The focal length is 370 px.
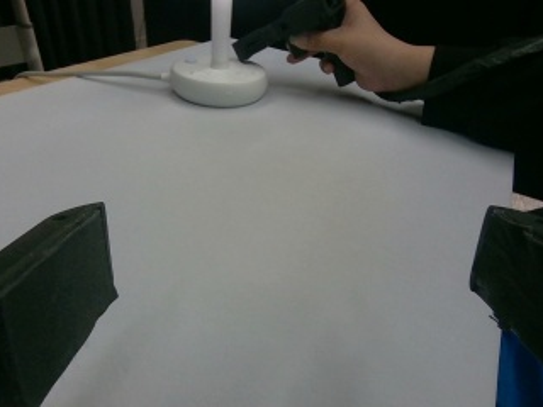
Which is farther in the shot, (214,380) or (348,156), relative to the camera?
(348,156)

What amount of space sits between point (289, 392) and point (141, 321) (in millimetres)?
83

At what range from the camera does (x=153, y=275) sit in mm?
215

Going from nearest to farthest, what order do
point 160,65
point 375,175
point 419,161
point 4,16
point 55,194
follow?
point 55,194, point 375,175, point 419,161, point 160,65, point 4,16

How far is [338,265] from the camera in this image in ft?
0.780

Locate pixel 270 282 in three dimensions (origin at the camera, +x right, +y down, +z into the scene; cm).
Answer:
(-0.1, 4.7, 22.0)

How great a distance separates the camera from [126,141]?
13.39 inches

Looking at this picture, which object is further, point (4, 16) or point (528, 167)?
point (4, 16)

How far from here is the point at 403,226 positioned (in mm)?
277

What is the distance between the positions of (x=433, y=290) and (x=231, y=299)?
12.3cm

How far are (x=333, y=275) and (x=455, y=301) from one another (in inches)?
2.88

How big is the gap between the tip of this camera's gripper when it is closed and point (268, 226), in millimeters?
148

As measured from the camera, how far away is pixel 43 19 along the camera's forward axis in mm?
1289

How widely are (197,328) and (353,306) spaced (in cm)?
8.8

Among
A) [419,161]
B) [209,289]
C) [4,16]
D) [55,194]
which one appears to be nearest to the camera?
[209,289]

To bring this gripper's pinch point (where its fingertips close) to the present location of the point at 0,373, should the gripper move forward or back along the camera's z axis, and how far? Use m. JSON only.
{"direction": "back", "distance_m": 0.055}

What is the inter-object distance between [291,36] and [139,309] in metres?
0.344

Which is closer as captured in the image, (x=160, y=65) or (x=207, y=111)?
(x=207, y=111)

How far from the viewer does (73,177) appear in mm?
286

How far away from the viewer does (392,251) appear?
0.253 meters

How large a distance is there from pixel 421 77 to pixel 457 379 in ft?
1.083

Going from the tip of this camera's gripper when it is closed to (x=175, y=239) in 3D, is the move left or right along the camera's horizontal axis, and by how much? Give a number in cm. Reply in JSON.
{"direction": "left", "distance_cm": 6.8}

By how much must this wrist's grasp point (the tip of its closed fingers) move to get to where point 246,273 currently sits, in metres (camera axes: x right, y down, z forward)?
(-0.020, 0.035, 0.110)

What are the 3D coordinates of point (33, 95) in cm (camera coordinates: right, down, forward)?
(-27.0, -12.2, 40.3)

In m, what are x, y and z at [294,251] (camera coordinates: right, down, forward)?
(0.015, 0.032, 0.243)

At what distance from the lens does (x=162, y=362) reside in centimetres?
17.2

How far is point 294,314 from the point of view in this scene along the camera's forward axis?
20.3 cm
